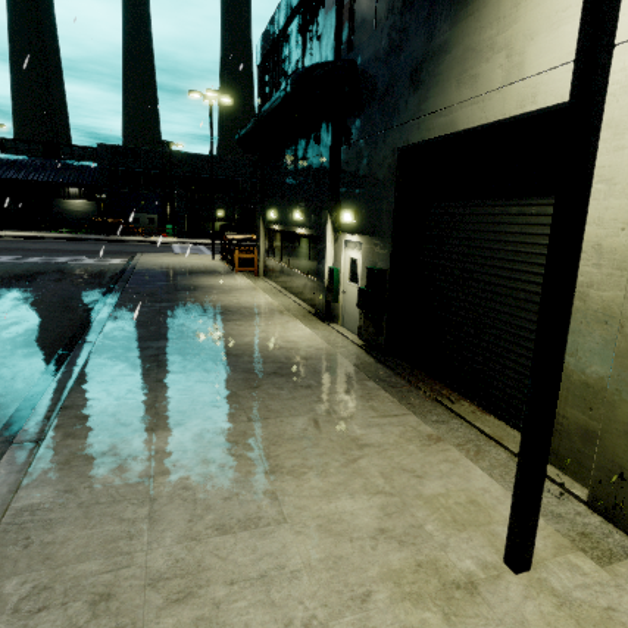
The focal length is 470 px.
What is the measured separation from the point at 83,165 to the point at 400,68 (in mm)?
63727

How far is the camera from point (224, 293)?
60.4ft

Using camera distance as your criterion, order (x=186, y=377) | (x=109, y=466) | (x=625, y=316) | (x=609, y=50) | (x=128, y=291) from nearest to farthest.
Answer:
(x=609, y=50) < (x=625, y=316) < (x=109, y=466) < (x=186, y=377) < (x=128, y=291)

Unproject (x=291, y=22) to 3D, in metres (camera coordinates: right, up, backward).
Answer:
(-0.67, 10.70, -18.09)

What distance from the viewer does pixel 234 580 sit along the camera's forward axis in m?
3.85

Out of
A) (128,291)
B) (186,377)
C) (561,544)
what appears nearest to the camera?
(561,544)

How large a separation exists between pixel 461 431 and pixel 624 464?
8.60 feet

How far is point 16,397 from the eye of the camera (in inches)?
331

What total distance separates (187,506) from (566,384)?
462 centimetres

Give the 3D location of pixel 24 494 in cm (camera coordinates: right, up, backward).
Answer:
(-291, -186, -510)

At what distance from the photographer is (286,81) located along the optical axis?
536 inches

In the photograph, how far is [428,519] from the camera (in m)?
4.58

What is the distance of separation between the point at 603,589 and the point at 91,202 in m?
71.1

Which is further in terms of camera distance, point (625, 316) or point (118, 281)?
point (118, 281)

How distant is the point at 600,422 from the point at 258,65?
23374mm

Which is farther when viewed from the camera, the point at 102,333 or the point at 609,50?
the point at 102,333

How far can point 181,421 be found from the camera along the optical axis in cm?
691

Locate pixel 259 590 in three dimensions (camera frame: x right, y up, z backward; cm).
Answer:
(-41, -221, -373)

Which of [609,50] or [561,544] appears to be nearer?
[609,50]

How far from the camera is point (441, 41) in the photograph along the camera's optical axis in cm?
825

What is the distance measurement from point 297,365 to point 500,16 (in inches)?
267

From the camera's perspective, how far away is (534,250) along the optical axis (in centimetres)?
648

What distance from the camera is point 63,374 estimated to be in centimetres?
875
